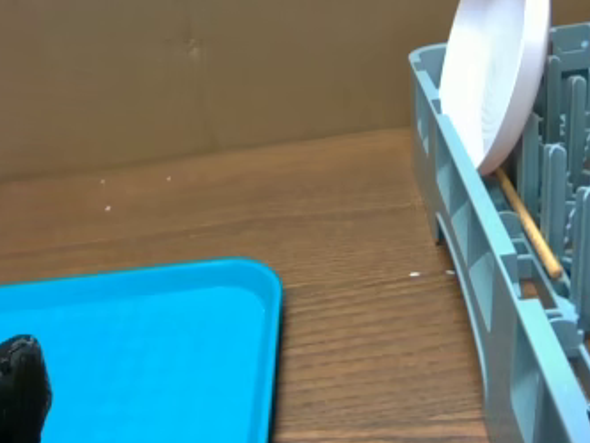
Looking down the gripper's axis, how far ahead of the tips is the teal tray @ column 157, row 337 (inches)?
approx. 8.8 inches
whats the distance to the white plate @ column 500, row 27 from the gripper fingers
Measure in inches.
approx. 16.2 inches
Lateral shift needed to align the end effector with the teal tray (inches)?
4.3 inches left
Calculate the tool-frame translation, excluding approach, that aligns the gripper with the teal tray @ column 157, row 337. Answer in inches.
4.3 inches left, 7.6 inches down
